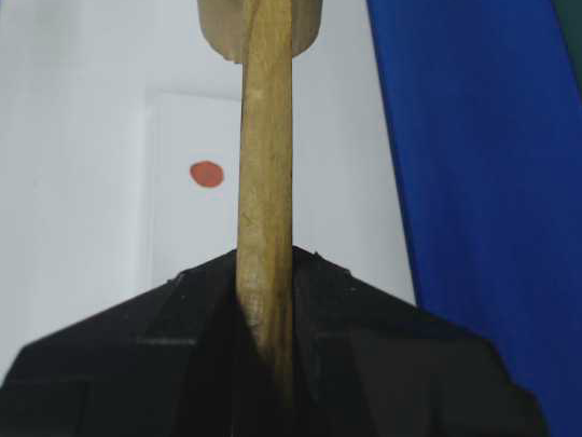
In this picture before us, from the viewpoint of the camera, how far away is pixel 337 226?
398 millimetres

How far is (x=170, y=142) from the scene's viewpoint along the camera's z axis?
1.236 ft

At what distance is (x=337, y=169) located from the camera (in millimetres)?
416

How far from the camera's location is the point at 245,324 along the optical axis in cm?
11.8

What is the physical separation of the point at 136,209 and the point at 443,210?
0.18 m

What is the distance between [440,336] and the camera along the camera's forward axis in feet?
0.31

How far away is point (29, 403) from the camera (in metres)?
0.08

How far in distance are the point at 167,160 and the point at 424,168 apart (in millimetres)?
159

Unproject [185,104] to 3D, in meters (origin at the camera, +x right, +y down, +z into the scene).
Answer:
(-0.059, -0.064, 0.393)

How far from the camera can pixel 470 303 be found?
0.40m

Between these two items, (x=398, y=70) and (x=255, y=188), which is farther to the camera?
(x=398, y=70)

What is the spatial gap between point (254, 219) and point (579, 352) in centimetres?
31.6

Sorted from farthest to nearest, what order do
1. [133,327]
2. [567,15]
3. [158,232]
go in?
[567,15]
[158,232]
[133,327]

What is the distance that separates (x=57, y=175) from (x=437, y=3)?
29.1 centimetres

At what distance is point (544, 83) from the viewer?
0.48 metres

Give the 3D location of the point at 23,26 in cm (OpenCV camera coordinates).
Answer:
(-15.8, -11.3, 40.9)

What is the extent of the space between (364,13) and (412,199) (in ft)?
0.48

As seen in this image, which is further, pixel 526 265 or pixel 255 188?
pixel 526 265

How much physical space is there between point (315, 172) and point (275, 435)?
301mm

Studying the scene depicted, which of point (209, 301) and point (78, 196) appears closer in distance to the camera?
point (209, 301)

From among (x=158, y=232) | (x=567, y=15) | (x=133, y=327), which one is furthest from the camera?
(x=567, y=15)

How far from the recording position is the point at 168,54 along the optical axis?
1.395 ft

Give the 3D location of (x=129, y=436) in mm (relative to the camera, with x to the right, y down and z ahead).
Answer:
(-18, 24, 76)
